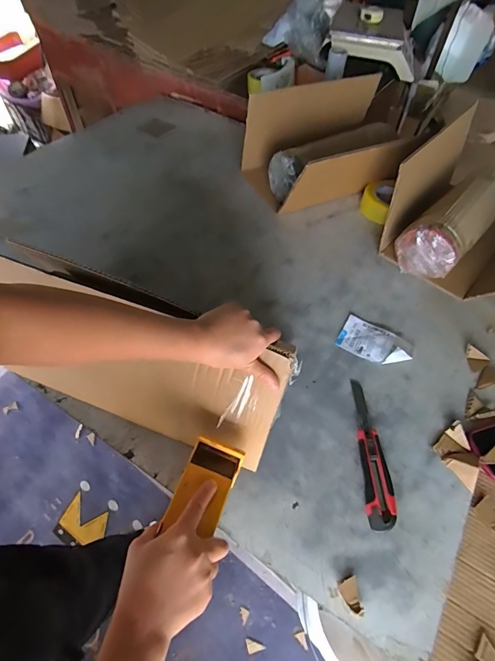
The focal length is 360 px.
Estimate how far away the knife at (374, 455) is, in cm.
53.5
